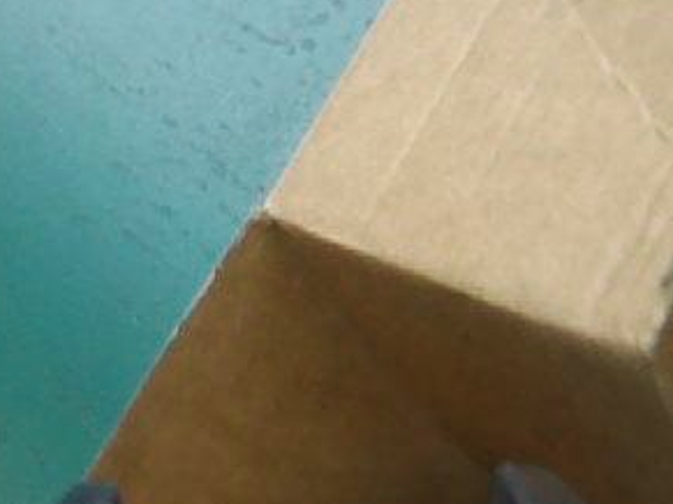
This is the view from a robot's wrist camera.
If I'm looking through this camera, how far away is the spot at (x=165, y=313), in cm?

41.8 cm

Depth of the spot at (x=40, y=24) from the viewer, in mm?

479 mm

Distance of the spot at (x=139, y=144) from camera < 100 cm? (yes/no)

yes

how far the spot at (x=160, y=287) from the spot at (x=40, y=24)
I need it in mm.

137 mm

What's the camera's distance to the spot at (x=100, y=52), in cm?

46.4 cm

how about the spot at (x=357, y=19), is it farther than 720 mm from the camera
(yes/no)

no

